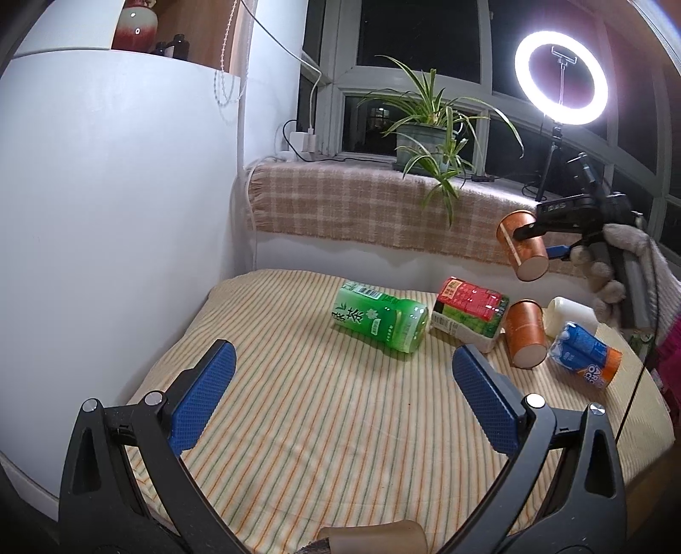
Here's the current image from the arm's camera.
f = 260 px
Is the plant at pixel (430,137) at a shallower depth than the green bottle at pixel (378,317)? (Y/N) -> N
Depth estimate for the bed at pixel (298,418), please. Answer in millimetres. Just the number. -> 220
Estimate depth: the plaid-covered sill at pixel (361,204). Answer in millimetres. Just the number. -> 457
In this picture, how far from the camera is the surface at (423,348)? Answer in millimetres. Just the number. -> 323
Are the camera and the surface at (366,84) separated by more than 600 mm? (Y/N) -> Y
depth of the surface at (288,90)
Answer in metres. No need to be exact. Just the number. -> 0.58
